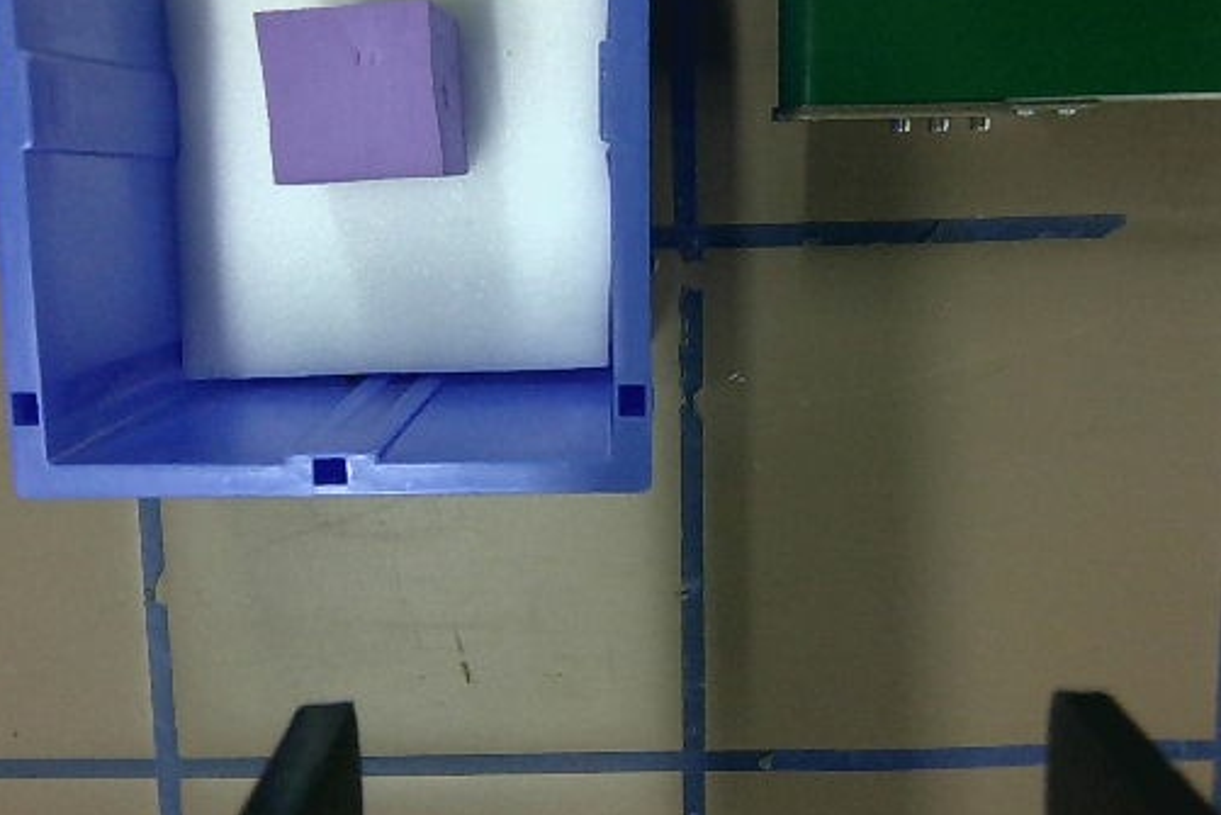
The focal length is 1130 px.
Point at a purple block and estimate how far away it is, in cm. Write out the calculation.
Location: (361, 76)
Opposite edges: (355, 6), (367, 178)
Apparent size = sqrt((367 - 355)^2 + (178 - 6)^2) = 172 px
Physical size ≈ 5.8 cm
Distance from the camera = focal length * physical size / apparent size = 1130 * 5.8 / 172 = 38.1 cm
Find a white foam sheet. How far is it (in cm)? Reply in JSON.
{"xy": [473, 271], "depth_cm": 45.1}
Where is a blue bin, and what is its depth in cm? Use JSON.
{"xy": [110, 422], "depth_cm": 39.5}
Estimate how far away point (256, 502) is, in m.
0.501
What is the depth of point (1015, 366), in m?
0.483
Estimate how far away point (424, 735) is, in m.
0.514
